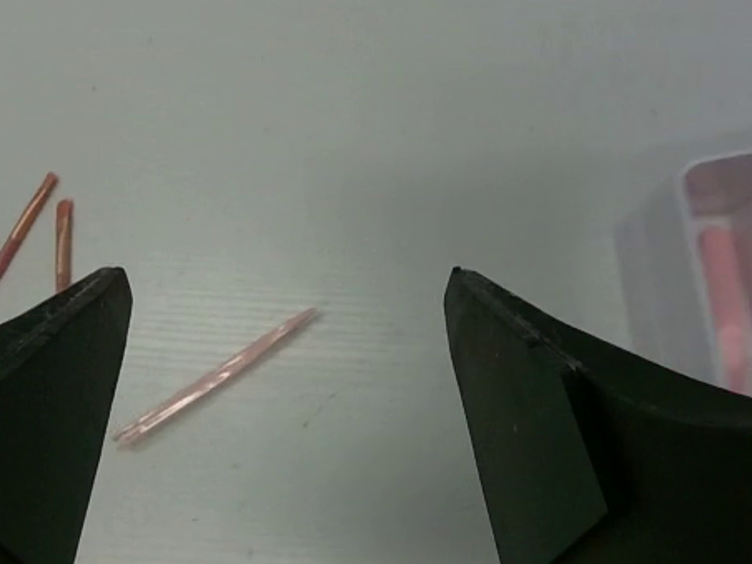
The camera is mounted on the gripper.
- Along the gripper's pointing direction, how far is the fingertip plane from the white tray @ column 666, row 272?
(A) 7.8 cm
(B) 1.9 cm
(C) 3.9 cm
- (A)
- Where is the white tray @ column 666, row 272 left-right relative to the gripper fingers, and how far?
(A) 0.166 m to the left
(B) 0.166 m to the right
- (B)
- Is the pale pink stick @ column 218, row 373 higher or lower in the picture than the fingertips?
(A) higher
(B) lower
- (B)
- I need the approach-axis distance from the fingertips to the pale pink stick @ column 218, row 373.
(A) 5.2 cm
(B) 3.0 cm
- (A)
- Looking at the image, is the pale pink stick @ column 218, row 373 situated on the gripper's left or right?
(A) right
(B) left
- (B)
